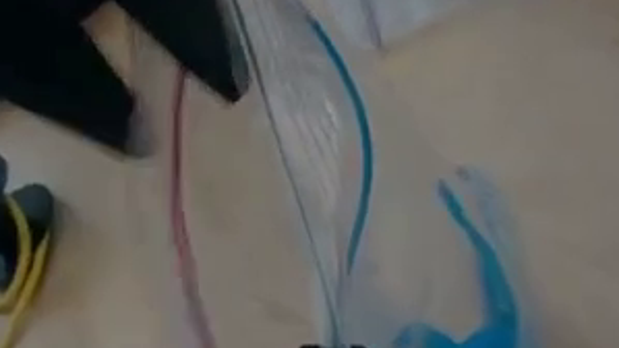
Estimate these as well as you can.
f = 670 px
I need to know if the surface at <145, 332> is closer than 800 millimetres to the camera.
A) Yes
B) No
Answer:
A
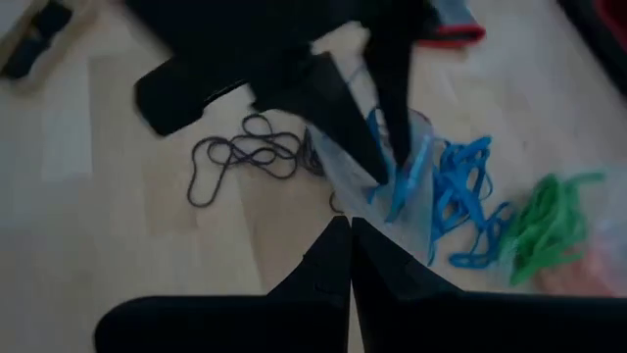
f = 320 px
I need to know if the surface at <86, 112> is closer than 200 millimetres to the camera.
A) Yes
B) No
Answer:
B
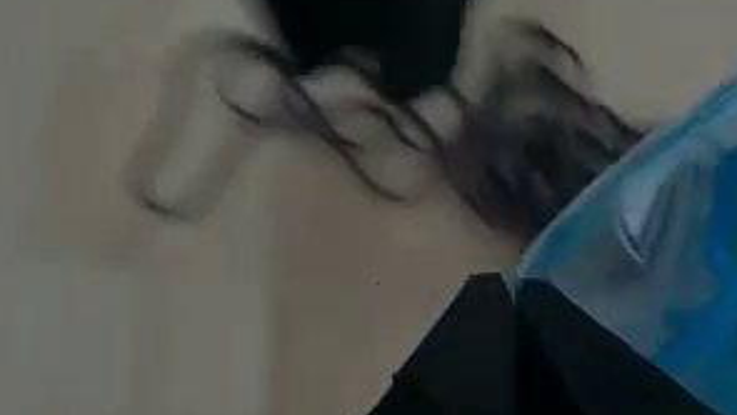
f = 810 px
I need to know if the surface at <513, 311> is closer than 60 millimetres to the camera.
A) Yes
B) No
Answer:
B
